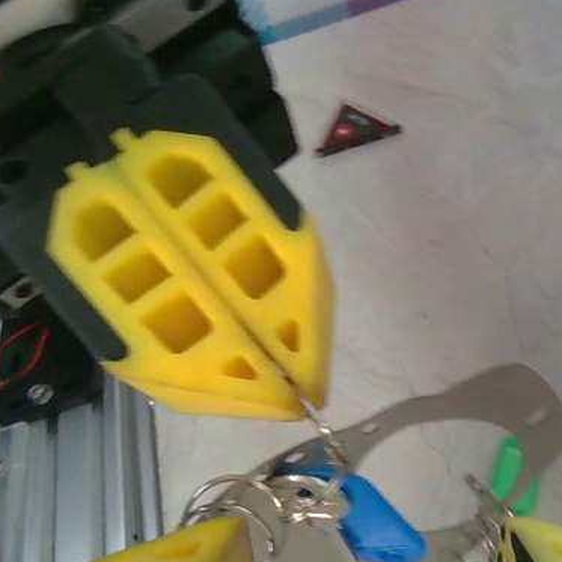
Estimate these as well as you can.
**Question:** Assuming x increases rightward, does the blue key seen at x=375, y=517 have a smaller x-coordinate than the image's centre pixel?
**Answer:** No.

**Question:** To crop this photo so the blue key seen at x=375, y=517 is cut out but the green key seen at x=511, y=475 stays in, which side should be trimmed: right or left?
**Answer:** Left.

**Question:** If the camera's view of one object were obstructed by the other after lining them up, which would be getting obstructed, the blue key seen at x=375, y=517 or the green key seen at x=511, y=475?
**Answer:** The green key.

**Question:** If this photo were printed on thin paper and viewed from the printed side, on which side would the green key seen at x=511, y=475 be: right or left?
**Answer:** Right.

